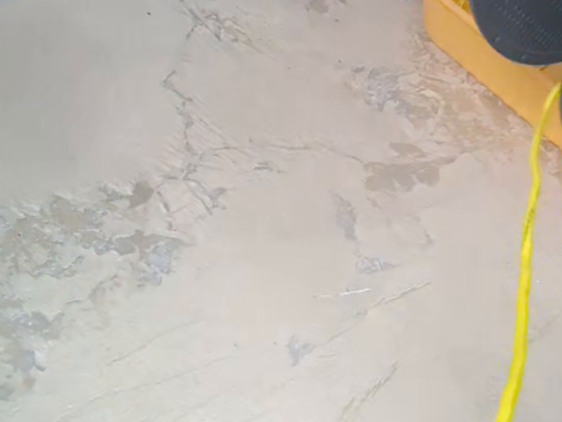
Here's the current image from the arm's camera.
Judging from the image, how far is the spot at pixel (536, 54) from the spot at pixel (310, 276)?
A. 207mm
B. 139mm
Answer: A
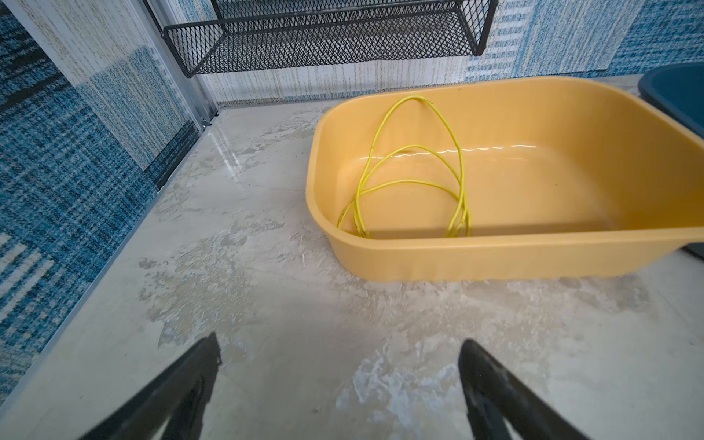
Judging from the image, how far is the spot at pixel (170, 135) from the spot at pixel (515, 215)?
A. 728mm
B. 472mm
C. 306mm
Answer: B
